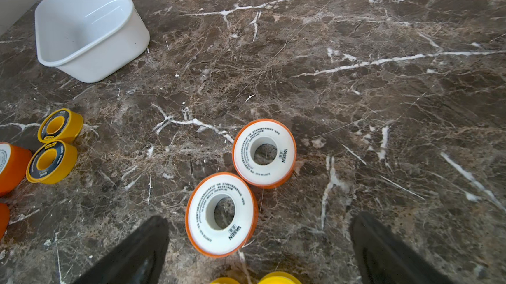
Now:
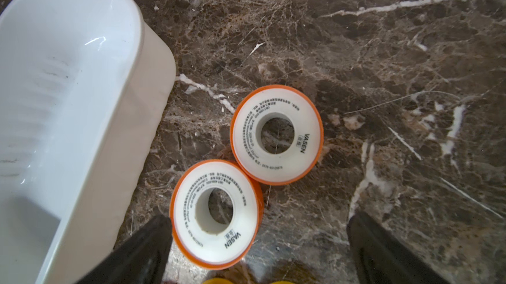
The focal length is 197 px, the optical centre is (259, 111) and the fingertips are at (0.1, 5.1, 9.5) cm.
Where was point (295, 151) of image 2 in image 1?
[278, 162]
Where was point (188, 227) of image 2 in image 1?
[200, 227]
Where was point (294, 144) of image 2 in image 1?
[277, 157]
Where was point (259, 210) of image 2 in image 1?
[255, 208]
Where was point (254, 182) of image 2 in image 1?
[250, 187]
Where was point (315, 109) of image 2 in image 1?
[290, 133]
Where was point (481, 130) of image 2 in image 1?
[400, 141]
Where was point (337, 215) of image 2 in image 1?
[313, 211]
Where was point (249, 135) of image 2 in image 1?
[246, 153]
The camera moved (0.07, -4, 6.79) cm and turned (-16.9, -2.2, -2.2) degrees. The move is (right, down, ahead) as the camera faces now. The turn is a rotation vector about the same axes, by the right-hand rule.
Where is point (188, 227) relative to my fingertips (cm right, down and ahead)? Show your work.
Same point in image 1: (200, 227)
Lens distortion: small
With the camera's turn undone = (200, 227) rotated by (16.9, 2.2, 2.2) degrees = (211, 156)
Parallax in y = 156 − 227 = -71 px
Pixels from centre = 156 − 111 = 45 px
Depth = (focal length × move down − pixels from centre × move ahead) / parallax = (197 × (-4) − 45 × 6.79) / (-71) = (-788 − 305.55) / (-71) = -1093.55 / (-71) = 15.4 cm
Right of the camera ≈ -5.6 cm
Down from the camera ≈ 8.5 cm
Offset = (right, down, depth) − fingertips = (-5.6, 8.5, 15.4) − (0.1, 5.1, 9.5) = (-5.7, 3.4, 5.9) cm
Between the fingers? no
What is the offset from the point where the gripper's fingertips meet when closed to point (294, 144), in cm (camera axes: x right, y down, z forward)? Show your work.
Same point in image 1: (277, 157)
Lens distortion: small
With the camera's turn undone = (277, 157) rotated by (16.9, 2.2, 2.2) degrees = (284, 99)
Parallax in y = 99 − 144 = -45 px
Pixels from centre = 99 − 111 = -12 px
Depth = (focal length × move down − pixels from centre × move ahead) / parallax = (197 × (-4) − (-12) × 6.79) / (-45) = (-788 − (-81.48)) / (-45) = -706.52 / (-45) = 15.7 cm
Right of the camera = (x − centre x) × depth / focal length = (294 − 259) × 15.7 / 197 = 2.8 cm
Down from the camera = (y − centre y) × depth / focal length = (144 − 111) × 15.7 / 197 = 2.6 cm
Offset = (right, down, depth) − fingertips = (2.8, 2.6, 15.7) − (0.1, 5.1, 9.5) = (2.7, -2.5, 6.2) cm
Between the fingers? no
